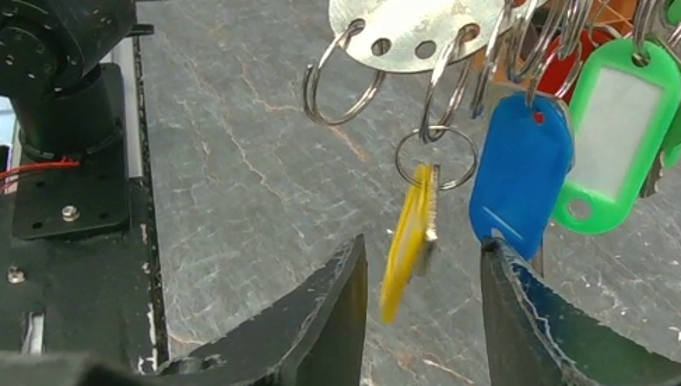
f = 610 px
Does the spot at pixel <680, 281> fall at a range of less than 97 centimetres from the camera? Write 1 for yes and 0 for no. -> 1
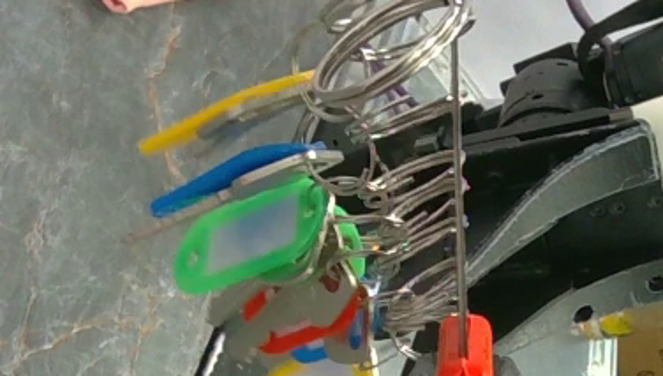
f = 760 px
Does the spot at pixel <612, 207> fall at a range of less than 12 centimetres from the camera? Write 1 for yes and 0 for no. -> 0
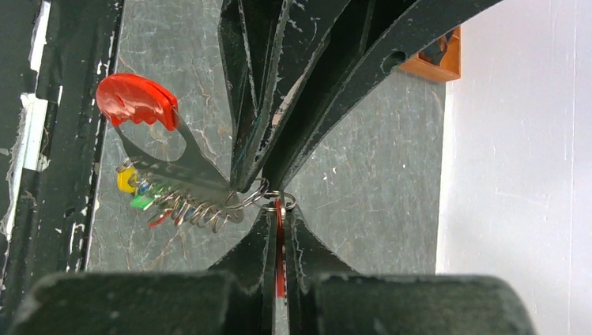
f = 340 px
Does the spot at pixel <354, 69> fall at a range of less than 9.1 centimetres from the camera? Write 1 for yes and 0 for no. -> 0
